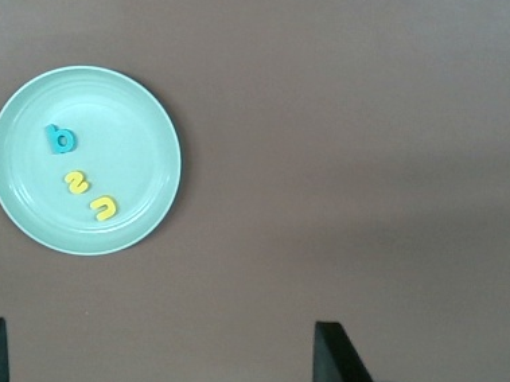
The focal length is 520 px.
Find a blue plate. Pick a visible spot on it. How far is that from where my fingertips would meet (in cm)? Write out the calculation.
Where the fingertips would meet: pixel (165, 332), depth ≈ 16.4 cm
Blue plate: pixel (90, 121), depth ≈ 54.9 cm
Ahead = object depth − fingertip depth = 54.9 − 16.4 = 38.5 cm
Right of the fingertips ≈ -10.4 cm
Down from the fingertips ≈ -8.3 cm
Straight-line distance = √(ahead² + right² + down²) = √(38.5² + (-10.4)² + (-8.3)²) = 40.7 cm
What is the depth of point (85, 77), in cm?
53.3
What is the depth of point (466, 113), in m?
0.56
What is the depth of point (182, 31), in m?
0.54
